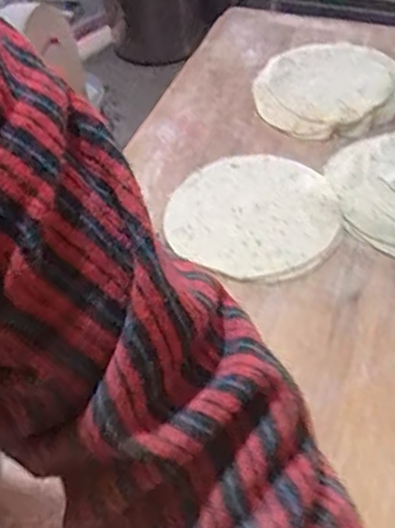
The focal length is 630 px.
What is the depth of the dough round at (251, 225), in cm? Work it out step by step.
Edge pixels: (162, 218), (341, 219)
True span ≈ 16.6 cm
Span in the image = √((341 - 162)² + (219 - 218)²) = 179 px
Distance = focal length · true span / span in the image = 630 · 16.6 / 179 = 58.4 cm
